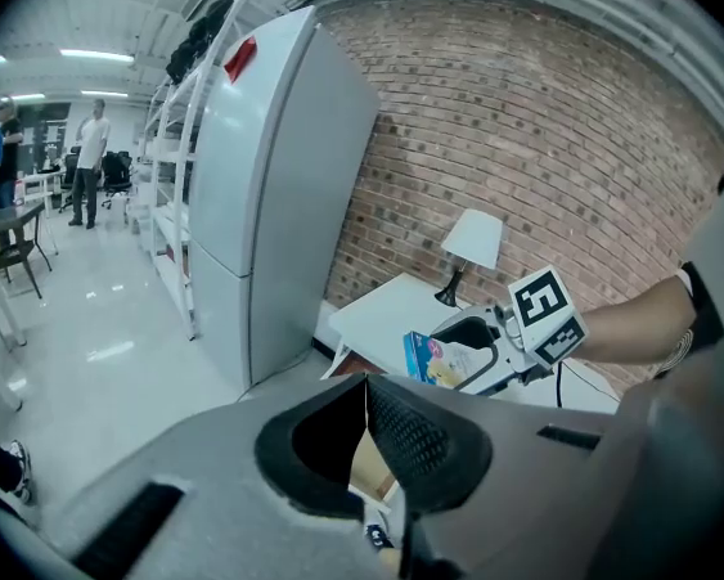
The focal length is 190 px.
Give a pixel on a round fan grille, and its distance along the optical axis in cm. Not in this picture
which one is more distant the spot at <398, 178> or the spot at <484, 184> The spot at <398, 178>
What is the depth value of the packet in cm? 25.5 centimetres
